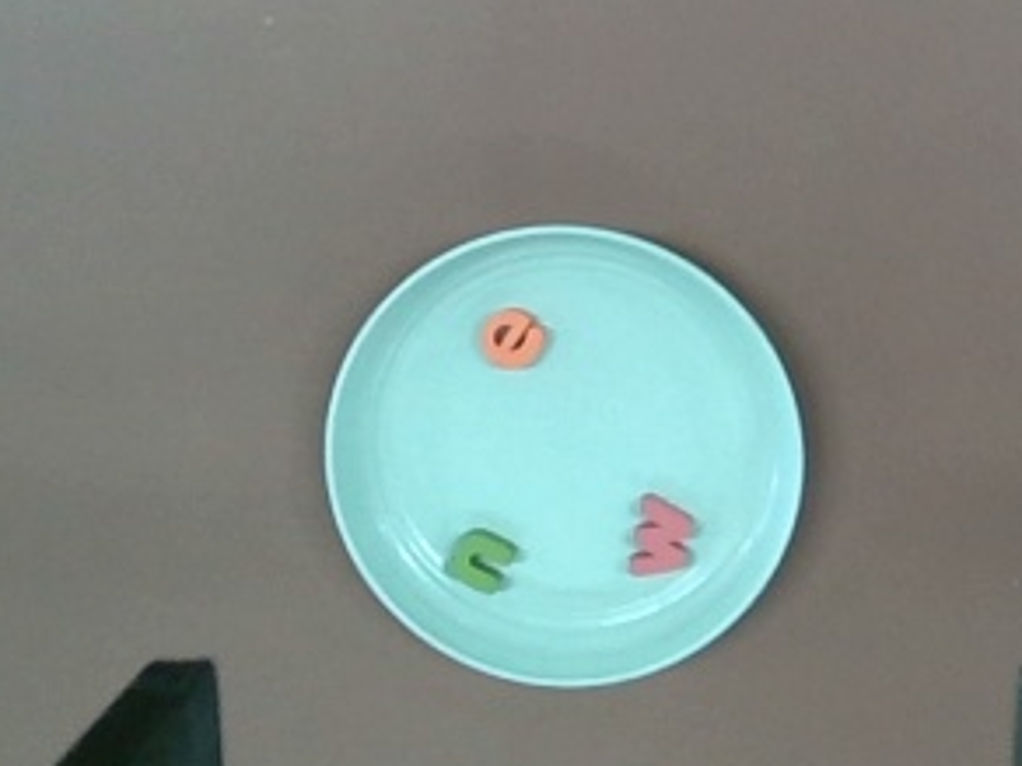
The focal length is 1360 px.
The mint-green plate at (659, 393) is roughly twenty centimetres across.
